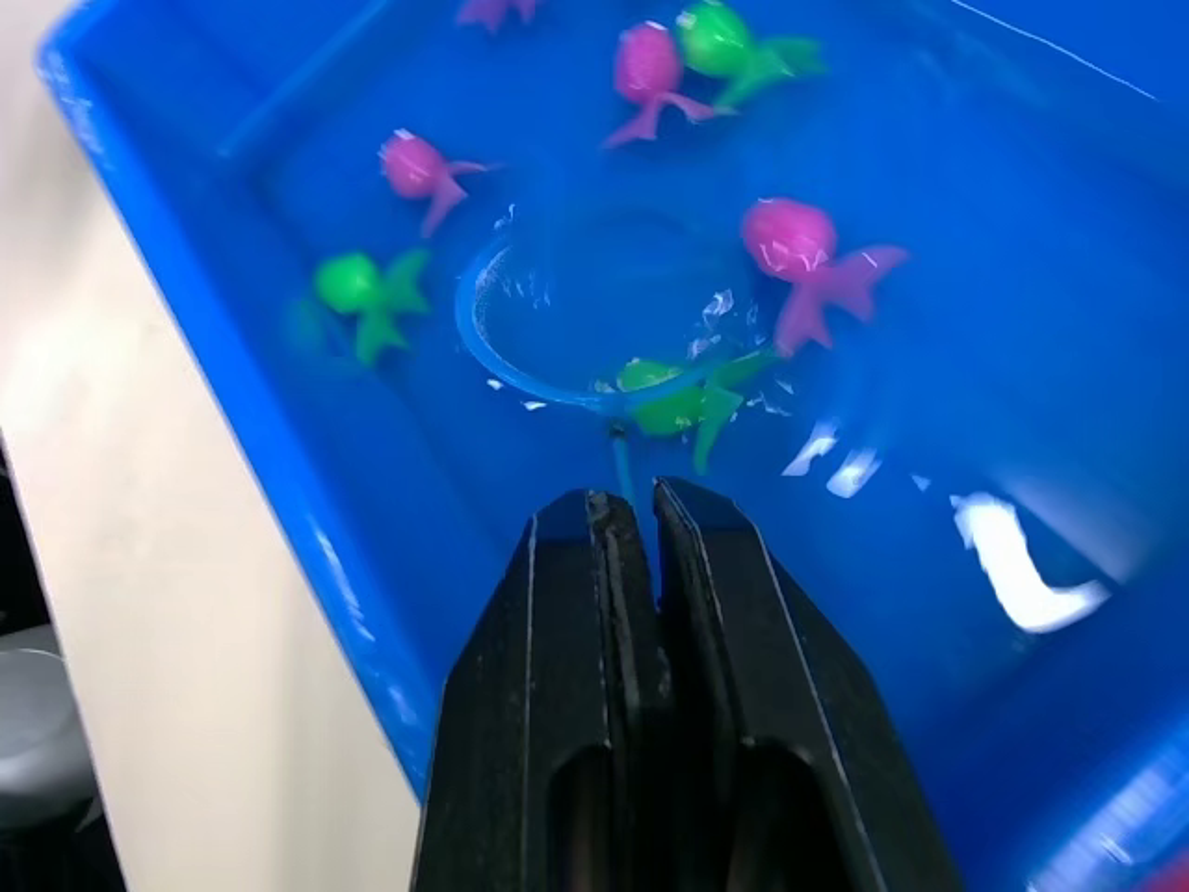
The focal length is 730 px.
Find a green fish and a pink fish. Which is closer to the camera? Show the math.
Green fish: pixel (353, 287), depth ~ 18.1 cm
Pink fish: pixel (790, 240), depth ~ 15.0 cm
Depths: 15.0 < 18.1
Answer: pink fish
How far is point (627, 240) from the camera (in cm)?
17.2
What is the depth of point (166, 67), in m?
0.197
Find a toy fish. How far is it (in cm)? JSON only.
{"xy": [415, 166], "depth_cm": 18.9}
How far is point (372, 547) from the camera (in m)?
0.115
